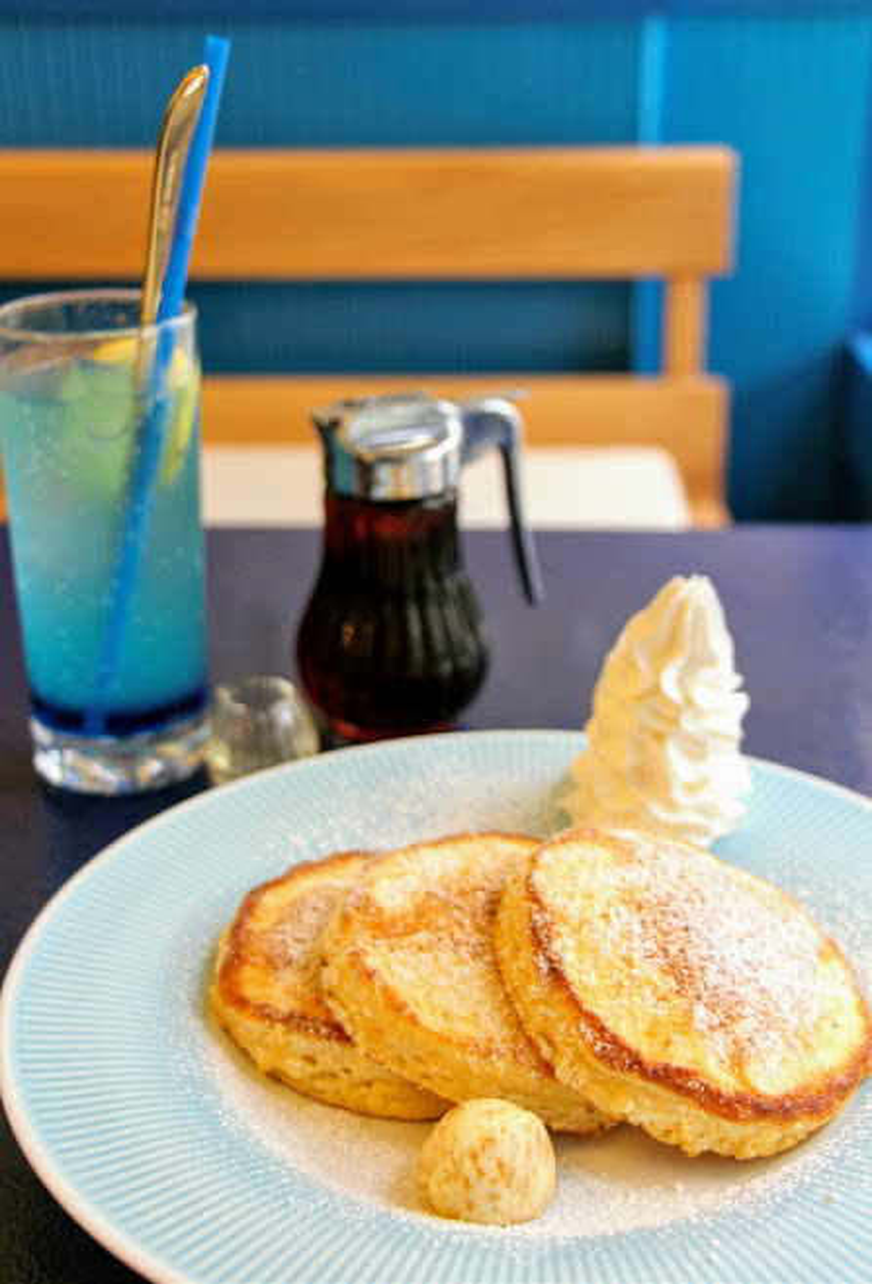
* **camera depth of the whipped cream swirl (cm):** 70.0
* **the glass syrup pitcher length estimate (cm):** 11.1
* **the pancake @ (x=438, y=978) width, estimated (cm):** 8.1
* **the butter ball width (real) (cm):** 3.2
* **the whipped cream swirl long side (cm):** 7.8
